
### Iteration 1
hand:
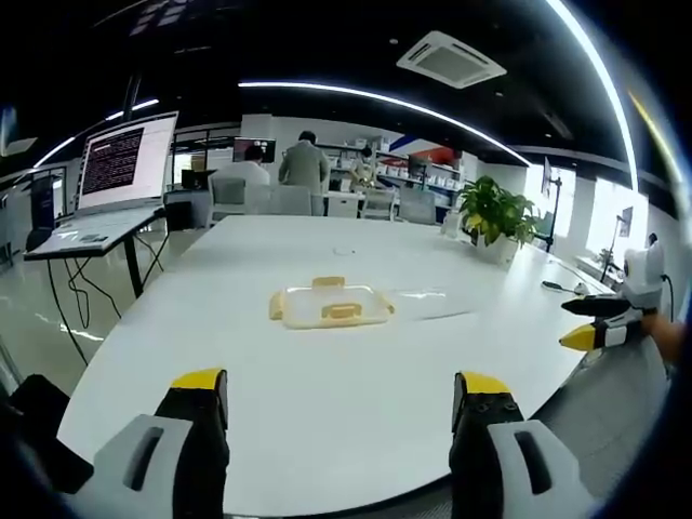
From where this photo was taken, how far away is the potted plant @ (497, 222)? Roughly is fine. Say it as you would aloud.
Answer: Seventy centimetres
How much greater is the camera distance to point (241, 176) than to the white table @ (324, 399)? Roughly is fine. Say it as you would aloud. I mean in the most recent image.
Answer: One hundred seventy-nine centimetres
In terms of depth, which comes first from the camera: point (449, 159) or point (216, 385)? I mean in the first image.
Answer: Point (216, 385)

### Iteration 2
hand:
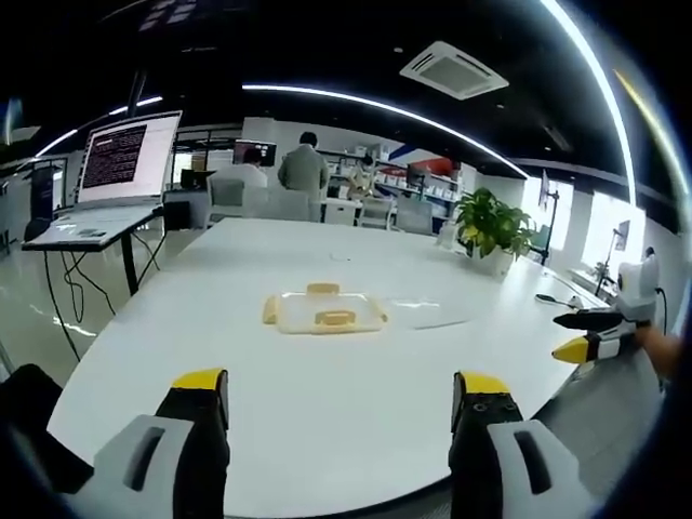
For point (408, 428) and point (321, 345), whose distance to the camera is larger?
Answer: Point (321, 345)
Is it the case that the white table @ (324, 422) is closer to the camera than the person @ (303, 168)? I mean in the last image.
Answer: Yes
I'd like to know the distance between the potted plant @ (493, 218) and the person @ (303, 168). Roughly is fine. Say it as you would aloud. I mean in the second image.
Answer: Two hundred twenty-nine centimetres
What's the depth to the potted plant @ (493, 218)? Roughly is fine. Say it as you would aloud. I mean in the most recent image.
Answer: Seventy-one centimetres
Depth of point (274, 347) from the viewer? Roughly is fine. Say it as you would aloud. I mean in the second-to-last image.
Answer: Twenty-eight centimetres
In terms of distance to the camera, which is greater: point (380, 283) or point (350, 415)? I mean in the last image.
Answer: Point (380, 283)
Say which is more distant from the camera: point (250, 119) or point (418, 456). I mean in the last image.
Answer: Point (250, 119)
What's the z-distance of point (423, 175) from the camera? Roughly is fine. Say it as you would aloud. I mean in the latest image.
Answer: Four hundred forty-eight centimetres
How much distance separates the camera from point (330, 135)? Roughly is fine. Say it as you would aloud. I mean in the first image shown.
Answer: Five hundred fifty-two centimetres
